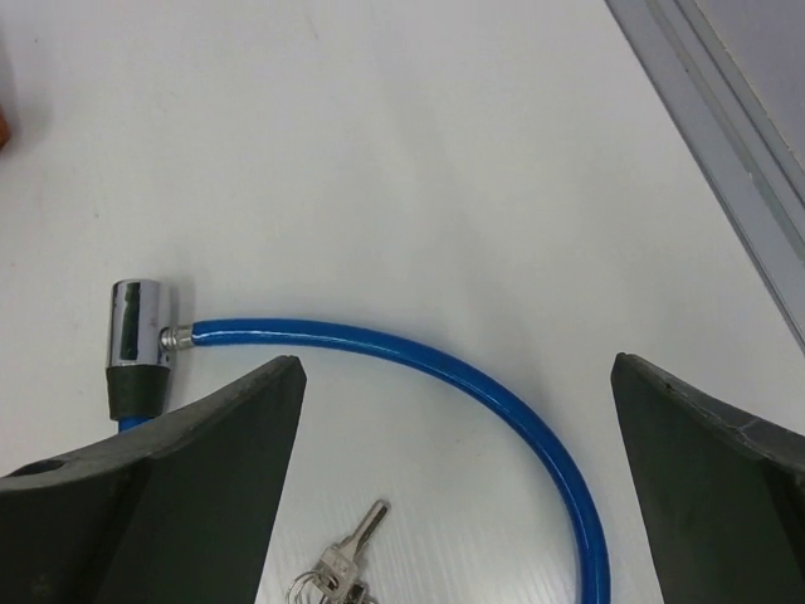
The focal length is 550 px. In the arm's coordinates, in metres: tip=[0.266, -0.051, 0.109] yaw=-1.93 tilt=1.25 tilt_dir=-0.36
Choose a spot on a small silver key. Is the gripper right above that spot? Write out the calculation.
Small silver key: pixel (337, 571)
Where the gripper would land: (461, 420)
Gap right in the image ≈ -0.051 m
Gap up in the image ≈ -0.062 m
Image right, in the arm's axes = (cos(yaw), sin(yaw)) = (cos(-1.93), sin(-1.93)) = (-0.352, -0.936)
Image up, in the arm's axes = (-sin(yaw), cos(yaw)) = (0.936, -0.352)
Move = gap right · image right + gap up · image up = -0.051 · (-0.352, -0.936) + (-0.062) · (0.936, -0.352) = (-0.040, 0.070) m
New position = tip + move = (0.266, -0.051) + (-0.040, 0.070) = (0.226, 0.019) m
Length of the move = √((-0.040)² + 0.070²) = 0.081 m
Lined up (within 0.02 m)? 0.081 ≥ 0.02, so no
